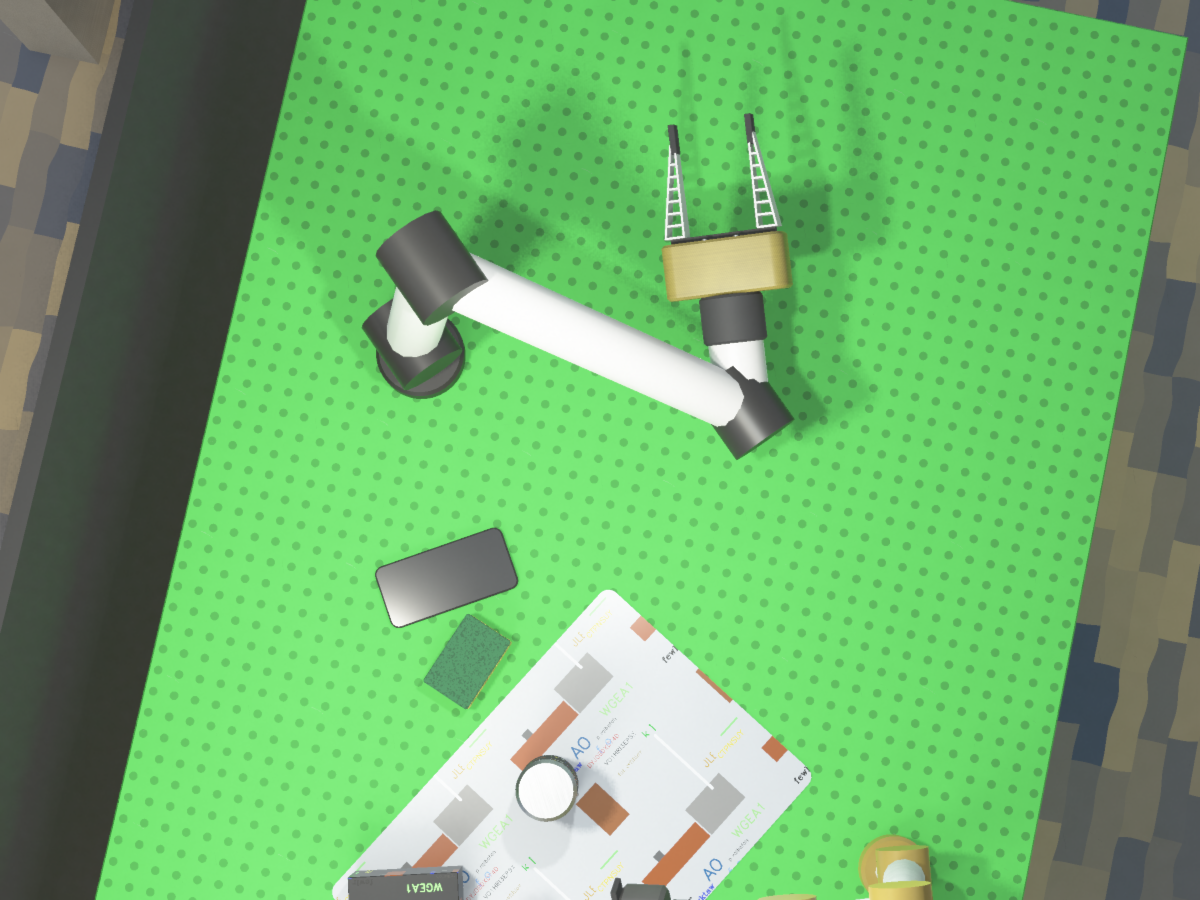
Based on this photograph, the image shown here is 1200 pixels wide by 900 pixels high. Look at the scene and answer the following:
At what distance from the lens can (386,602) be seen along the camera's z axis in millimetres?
2386

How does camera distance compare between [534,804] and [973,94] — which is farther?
[973,94]

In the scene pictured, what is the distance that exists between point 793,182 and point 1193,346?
100.0cm

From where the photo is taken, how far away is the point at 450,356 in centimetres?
228.2

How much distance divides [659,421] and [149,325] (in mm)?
609

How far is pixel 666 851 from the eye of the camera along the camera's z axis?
2.36 meters

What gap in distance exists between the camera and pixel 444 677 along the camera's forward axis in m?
2.35

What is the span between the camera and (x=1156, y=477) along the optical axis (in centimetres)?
315.1

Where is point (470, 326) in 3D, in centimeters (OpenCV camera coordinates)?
(-14.9, -14.2, 242.6)

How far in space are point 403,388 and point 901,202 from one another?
2.037ft

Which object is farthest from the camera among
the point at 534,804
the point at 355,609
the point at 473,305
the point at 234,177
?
the point at 234,177

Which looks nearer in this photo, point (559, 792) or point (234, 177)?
point (559, 792)

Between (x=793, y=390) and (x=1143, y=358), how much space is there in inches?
37.81

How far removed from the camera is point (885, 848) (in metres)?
2.27

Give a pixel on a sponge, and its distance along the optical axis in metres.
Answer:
(467,661), 2.351 metres

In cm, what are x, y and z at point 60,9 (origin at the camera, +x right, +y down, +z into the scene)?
(-76.0, -62.1, 298.0)

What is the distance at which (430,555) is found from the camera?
94.16 inches

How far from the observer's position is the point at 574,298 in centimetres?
242.9
